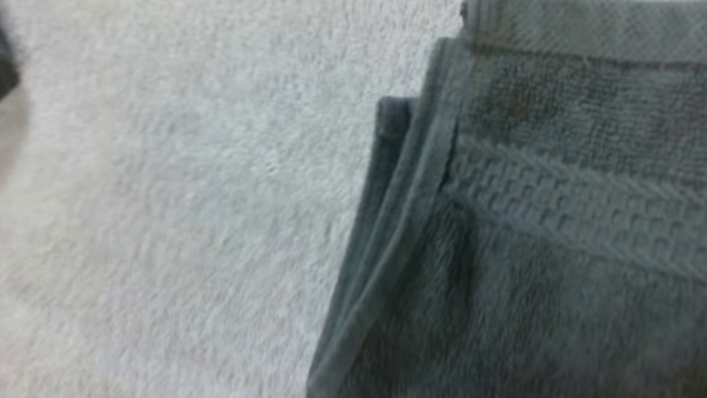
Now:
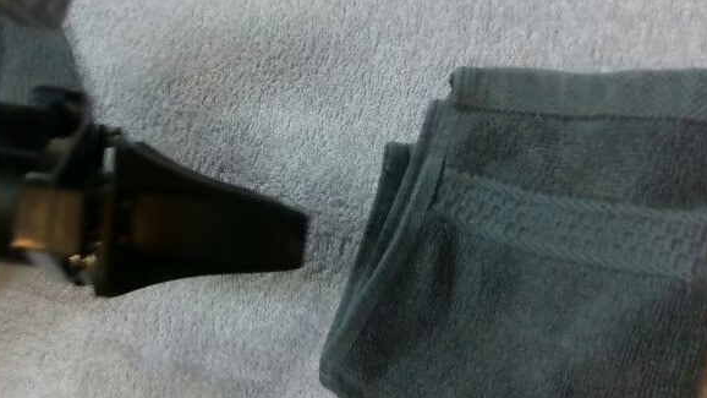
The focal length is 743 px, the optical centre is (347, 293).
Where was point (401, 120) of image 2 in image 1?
[397, 63]
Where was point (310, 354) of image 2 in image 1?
[295, 366]
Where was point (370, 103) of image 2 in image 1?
[355, 40]
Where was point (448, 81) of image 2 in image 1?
[458, 11]
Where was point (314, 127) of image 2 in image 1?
[285, 74]
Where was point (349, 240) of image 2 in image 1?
[336, 223]
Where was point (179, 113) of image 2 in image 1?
[116, 56]
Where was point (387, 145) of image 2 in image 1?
[379, 100]
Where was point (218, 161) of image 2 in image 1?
[167, 118]
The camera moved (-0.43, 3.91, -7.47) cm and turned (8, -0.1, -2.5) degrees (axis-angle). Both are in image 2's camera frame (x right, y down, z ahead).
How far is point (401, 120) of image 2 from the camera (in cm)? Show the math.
Match in image 1: (397, 63)
Lens distortion: small
With the camera's turn undone = (397, 63) rotated by (-8, 0.1, 2.5) degrees = (404, 175)
Shift in y = 175 - 120 = 55 px
Pixels from centre = 175 - 293 = -118 px
Depth = (focal length * move down - pixels from centre * move ahead) / shift = (743 * 3.91 - (-118) * (-7.47)) / 55 = (2905.13 - 881.46) / 55 = 2023.67 / 55 = 36.8 cm
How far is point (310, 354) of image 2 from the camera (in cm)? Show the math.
Match in image 1: (295, 366)
Lens distortion: small
With the camera's turn undone = (295, 366) rotated by (-8, 0.1, 2.5) degrees = (290, 470)
Shift in y = 470 - 354 = 116 px
Pixels from centre = 470 - 293 = 177 px
Depth = (focal length * move down - pixels from centre * move ahead) / shift = (743 * 3.91 - 177 * (-7.47)) / 116 = (2905.13 - (-1322.19)) / 116 = 4227.32 / 116 = 36.4 cm
